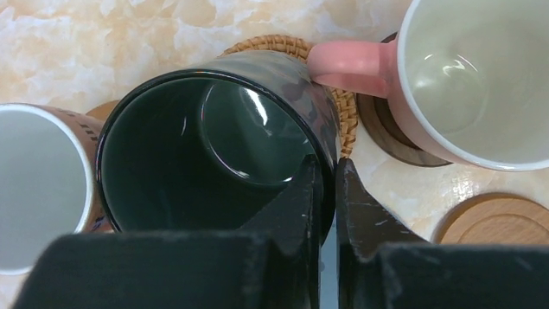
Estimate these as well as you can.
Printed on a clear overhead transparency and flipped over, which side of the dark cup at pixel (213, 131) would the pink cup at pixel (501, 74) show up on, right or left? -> Left.
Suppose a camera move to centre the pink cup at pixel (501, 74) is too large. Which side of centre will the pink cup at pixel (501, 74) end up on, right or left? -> Left.
